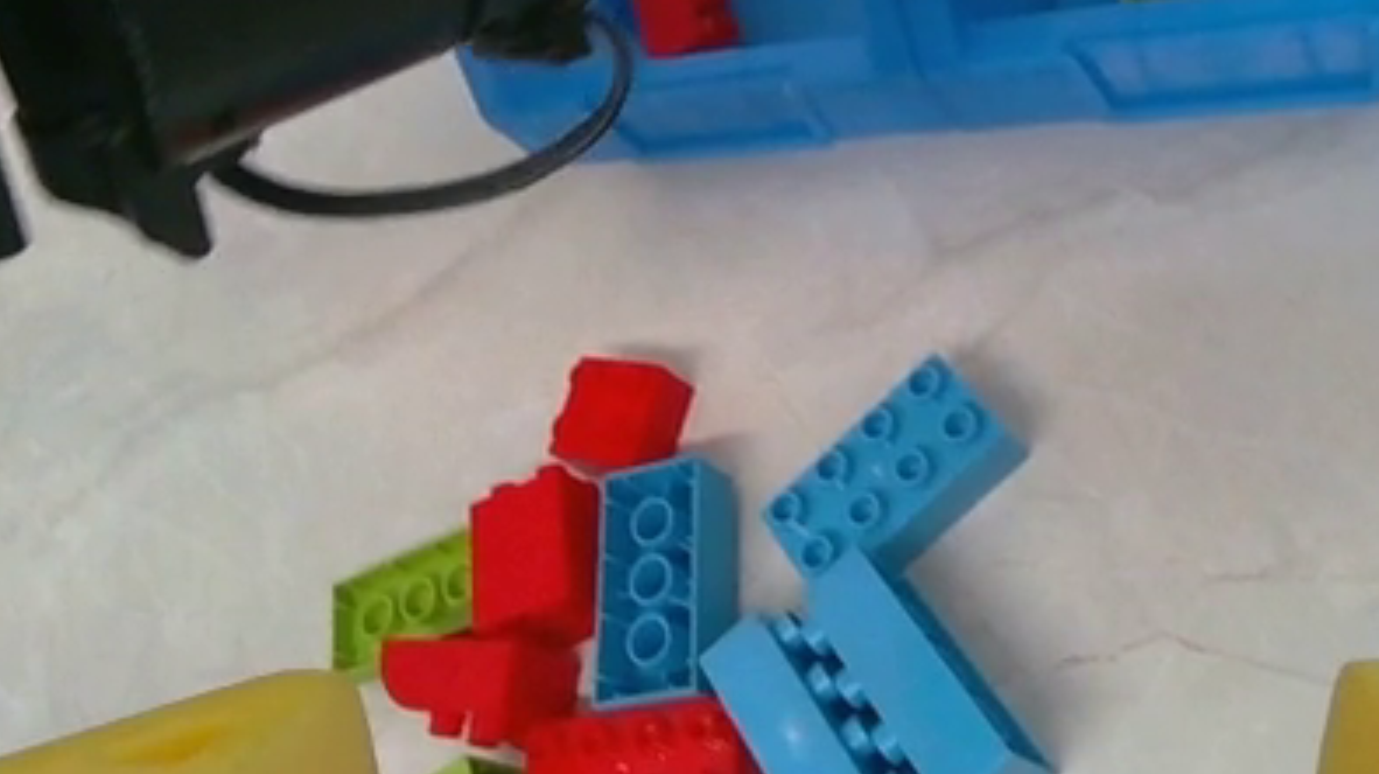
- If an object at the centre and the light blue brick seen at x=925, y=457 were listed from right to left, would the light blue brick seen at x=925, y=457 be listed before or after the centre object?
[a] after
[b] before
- b
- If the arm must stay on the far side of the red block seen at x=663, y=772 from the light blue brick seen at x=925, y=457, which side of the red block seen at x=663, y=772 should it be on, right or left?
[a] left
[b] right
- a
